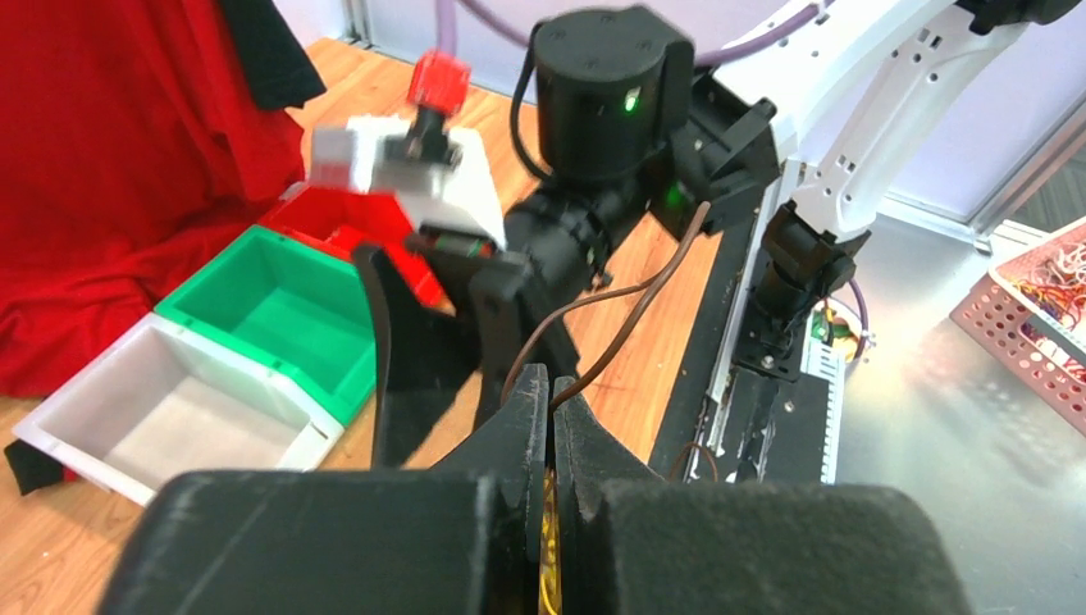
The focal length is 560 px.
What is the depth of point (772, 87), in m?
0.292
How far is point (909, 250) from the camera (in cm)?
73.2
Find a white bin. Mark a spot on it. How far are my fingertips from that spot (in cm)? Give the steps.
Where the fingertips would meet: pixel (550, 382), depth ≈ 14.9 cm
White bin: pixel (174, 409), depth ≈ 48.4 cm
Forward = object depth − fingertip depth = 48.4 − 14.9 = 33.5 cm
Right of the fingertips ≈ -33.4 cm
Down from the fingertips ≈ 6.7 cm
Total distance = √(forward² + right² + down²) = √(33.5² + (-33.4)² + 6.7²) = 47.8 cm
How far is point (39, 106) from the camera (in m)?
0.382
